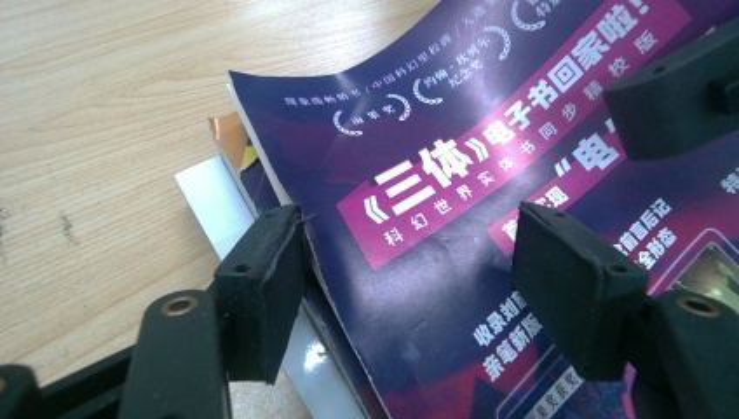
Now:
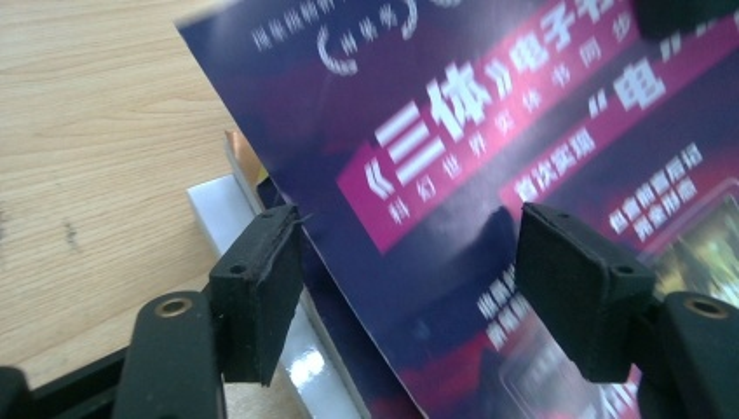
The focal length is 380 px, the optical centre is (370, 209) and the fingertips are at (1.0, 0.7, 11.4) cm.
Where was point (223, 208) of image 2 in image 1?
[212, 192]
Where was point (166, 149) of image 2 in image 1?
[157, 133]
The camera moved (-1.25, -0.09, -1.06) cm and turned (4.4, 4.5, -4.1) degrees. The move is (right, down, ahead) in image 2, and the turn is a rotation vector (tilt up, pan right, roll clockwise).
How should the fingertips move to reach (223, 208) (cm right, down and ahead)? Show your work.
Match in image 1: (212, 192)
Lens distortion: small
Corrected for the turn = (212, 192) rotated by (-4.4, -4.5, 4.1) degrees = (177, 208)
Parallax in x = 177 - 223 = -46 px
Pixels from centre = 177 - 370 = -193 px
Depth = (focal length × move right - pixels from centre × move ahead) / parallax = (380 × (-1.25) - (-193) × (-1.06)) / (-46) = (-475 - 204.58) / (-46) = -679.58 / (-46) = 14.8 cm
Right of the camera = (x - centre x) × depth / focal length = (223 - 370) × 14.8 / 380 = -5.7 cm
Down from the camera = (y - centre y) × depth / focal length = (208 - 209) × 14.8 / 380 = 0.0 cm
From the fingertips = (right, down, depth) - fingertips = (-5.7, 0.0, 14.8) - (1.0, 0.7, 11.4) = (-6.7, -0.7, 3.4) cm
Between the fingers? no
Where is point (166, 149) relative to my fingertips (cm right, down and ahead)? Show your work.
Match in image 1: (157, 133)
Lens distortion: small
Corrected for the turn = (157, 133) rotated by (-4.4, -4.5, 4.1) degrees = (125, 143)
Parallax in x = 125 - 166 = -41 px
Pixels from centre = 125 - 370 = -245 px
Depth = (focal length × move right - pixels from centre × move ahead) / parallax = (380 × (-1.25) - (-245) × (-1.06)) / (-41) = (-475 - 259.7) / (-41) = -734.7 / (-41) = 17.9 cm
Right of the camera = (x - centre x) × depth / focal length = (166 - 370) × 17.9 / 380 = -9.6 cm
Down from the camera = (y - centre y) × depth / focal length = (149 - 209) × 17.9 / 380 = -2.8 cm
From the fingertips = (right, down, depth) - fingertips = (-9.6, -2.8, 17.9) - (1.0, 0.7, 11.4) = (-10.6, -3.5, 6.5) cm
Between the fingers? no
